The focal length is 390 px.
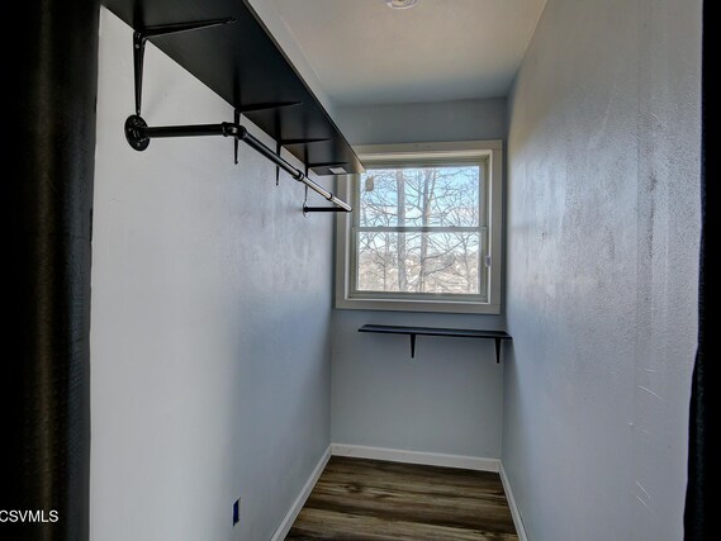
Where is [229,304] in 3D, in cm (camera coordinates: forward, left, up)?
(150, 50, -13)

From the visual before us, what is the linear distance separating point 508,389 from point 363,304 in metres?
1.16

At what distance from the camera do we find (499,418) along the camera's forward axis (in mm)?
2833

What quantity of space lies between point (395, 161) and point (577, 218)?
1.88 m

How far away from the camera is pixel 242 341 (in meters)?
1.60

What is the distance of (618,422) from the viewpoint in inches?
38.8

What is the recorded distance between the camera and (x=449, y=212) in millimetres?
2976

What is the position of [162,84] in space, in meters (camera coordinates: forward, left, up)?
(1.10, 0.56, 0.53)

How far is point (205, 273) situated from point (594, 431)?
1.30 m

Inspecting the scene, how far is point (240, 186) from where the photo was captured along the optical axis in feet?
5.14

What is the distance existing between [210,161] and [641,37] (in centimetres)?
125

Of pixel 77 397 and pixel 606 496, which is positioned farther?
pixel 606 496

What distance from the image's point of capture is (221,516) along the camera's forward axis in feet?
4.76

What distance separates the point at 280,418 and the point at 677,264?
182 centimetres

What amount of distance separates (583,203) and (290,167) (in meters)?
1.07

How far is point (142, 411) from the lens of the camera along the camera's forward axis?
1.03 meters

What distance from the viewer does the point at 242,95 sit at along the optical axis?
4.58 feet

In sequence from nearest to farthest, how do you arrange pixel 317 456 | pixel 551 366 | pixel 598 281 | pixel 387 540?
pixel 598 281
pixel 551 366
pixel 387 540
pixel 317 456

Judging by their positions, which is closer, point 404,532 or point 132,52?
point 132,52

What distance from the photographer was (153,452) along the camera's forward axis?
1.08 meters

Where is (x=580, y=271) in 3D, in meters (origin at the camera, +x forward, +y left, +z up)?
(1.28, -0.71, 0.00)

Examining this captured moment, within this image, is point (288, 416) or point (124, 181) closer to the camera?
point (124, 181)

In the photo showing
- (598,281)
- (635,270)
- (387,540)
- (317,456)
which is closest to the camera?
(635,270)
